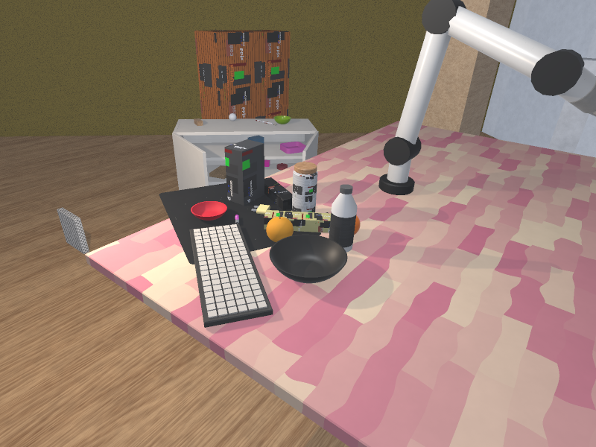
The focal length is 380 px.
(1) The jar seen at (304, 187) is how far from the camera?
Solution: 41.2in.
(2) If I drew a straight line from the keyboard seen at (227, 276) to the jar seen at (304, 187), how long would it be?
Solution: 14.0in.
(3) how far away is the box seen at (245, 171) from the camera in this shot
Solution: 43.9in.
(4) How far away from the viewer does the bottle seen at (343, 217) sit?
Solution: 35.4in.
(5) More than 90in between the camera and the spot at (314, 189)?
Solution: No.
(6) depth of the keyboard seen at (227, 276)
Solution: 32.1in.
(7) camera to the spot at (562, 232) distance pls
Solution: 42.6in.
(8) How far do you reckon the box seen at (245, 171) is from the spot at (457, 31)?
Solution: 26.4in.
